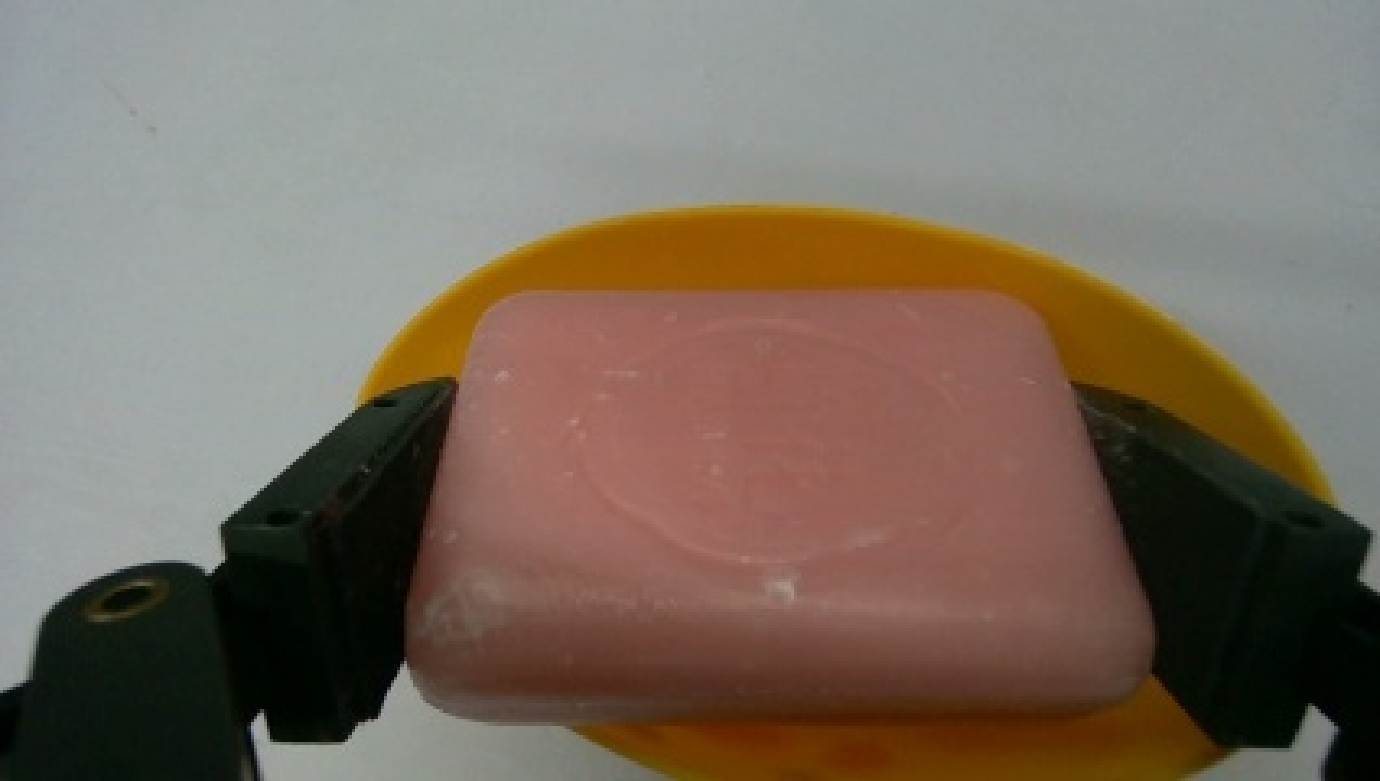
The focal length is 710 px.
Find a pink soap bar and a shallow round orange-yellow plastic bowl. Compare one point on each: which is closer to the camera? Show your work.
Pink soap bar: pixel (772, 519), depth ≈ 7.1 cm
Shallow round orange-yellow plastic bowl: pixel (720, 248), depth ≈ 10.9 cm
Compare the depths: 7.1 < 10.9
Closer: pink soap bar
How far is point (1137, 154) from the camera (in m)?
0.15
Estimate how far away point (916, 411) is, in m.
0.08
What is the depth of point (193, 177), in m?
0.22
